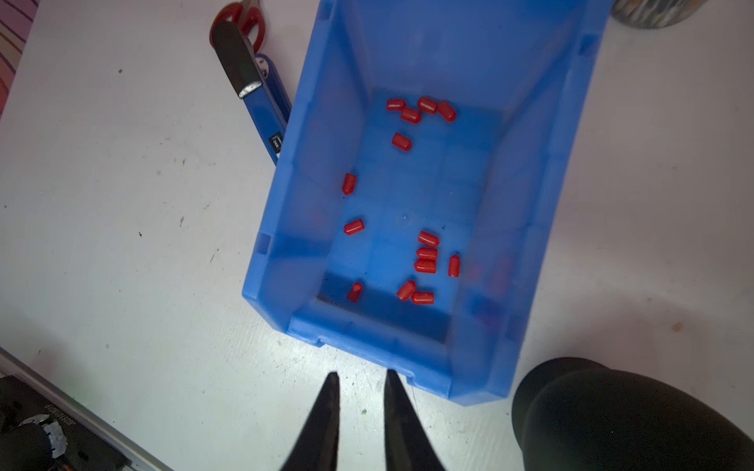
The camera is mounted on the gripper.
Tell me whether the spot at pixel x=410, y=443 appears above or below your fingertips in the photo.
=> Below.
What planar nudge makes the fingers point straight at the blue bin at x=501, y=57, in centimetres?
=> Right 10.0 centimetres / up 11.0 centimetres.
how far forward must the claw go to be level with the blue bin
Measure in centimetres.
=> Around 16.9 centimetres.
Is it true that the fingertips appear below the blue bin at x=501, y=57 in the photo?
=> Yes.
